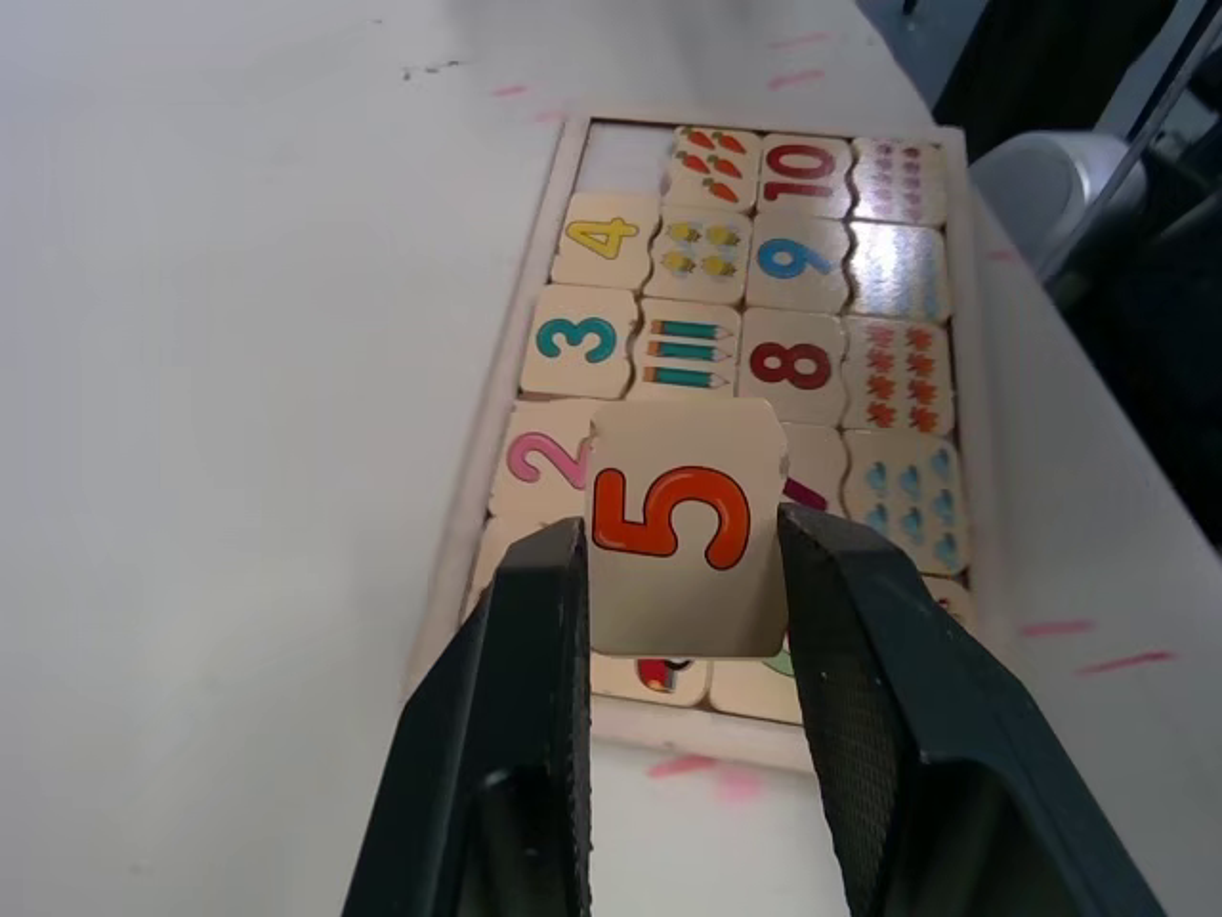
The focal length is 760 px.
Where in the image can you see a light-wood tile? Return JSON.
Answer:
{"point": [686, 528]}
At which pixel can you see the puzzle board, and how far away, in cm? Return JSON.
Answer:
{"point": [556, 251], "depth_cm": 24}
